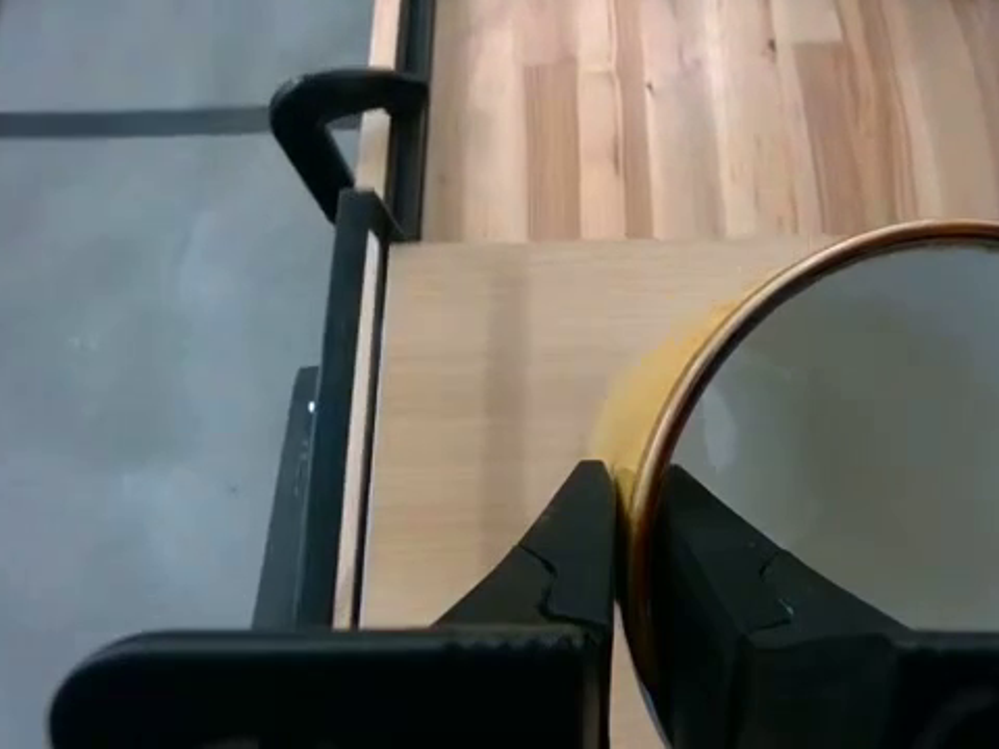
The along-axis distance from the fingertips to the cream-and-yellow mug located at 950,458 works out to 0.02m.
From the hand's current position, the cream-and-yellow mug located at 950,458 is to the right.
